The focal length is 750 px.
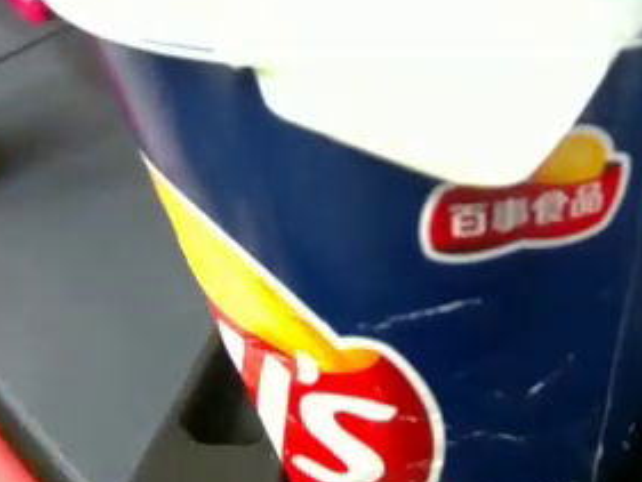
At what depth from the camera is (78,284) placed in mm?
324

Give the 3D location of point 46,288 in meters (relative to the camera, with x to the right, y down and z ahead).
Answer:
(-0.113, 0.020, 0.324)

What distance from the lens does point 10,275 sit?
1.091ft

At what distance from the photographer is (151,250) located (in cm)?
33.4

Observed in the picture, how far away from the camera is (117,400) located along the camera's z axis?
0.914 feet

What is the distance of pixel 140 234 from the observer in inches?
13.48

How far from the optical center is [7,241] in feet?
1.144

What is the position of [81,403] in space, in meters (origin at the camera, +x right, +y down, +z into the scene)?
(-0.086, 0.059, 0.280)

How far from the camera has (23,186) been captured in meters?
0.377

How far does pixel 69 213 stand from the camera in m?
0.357

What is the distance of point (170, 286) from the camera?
31.7cm

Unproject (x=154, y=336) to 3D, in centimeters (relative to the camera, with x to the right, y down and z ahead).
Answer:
(-6.4, 3.8, 29.8)
